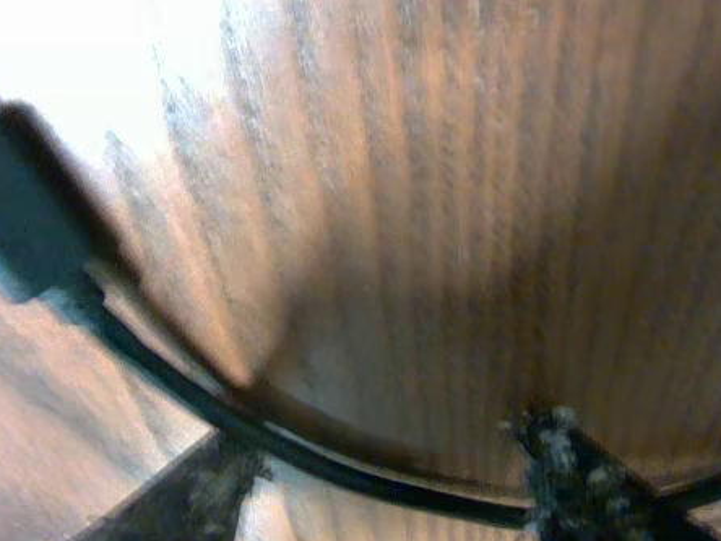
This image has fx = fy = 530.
Operator: Does the surface at [33, 150] fall at a range of less than 5 centimeters from the camera? (yes/no)
Robot: no
Operator: Camera distance of the surface at [54, 252] (cm)? Use a full sentence.
Robot: The surface at [54, 252] lies at roughly 6.8 centimeters from the camera.
Operator: Of the surface at [416, 532] and the surface at [450, 285], which sits deeper in the scene? Use a full sentence.
Robot: Between the surface at [416, 532] and the surface at [450, 285], the more distant from the lens is the surface at [416, 532].
Operator: How long would a straight line from the surface at [33, 150] to the surface at [54, 252] be (cm)? Use a full sentence.
Robot: The vector from the surface at [33, 150] to the surface at [54, 252] has a length of 1.3 centimeters.
Operator: What's the distance to the surface at [713, 221] from the camera position (cm)? Use a full sentence.
Robot: By my estimate, the surface at [713, 221] is 7.0 centimeters from the camera.
Operator: What distance separates the surface at [135, 332] from the camera (cm)? Answer in a sentence.
Robot: The camera's distance to the surface at [135, 332] comes out to 8.1 centimeters.
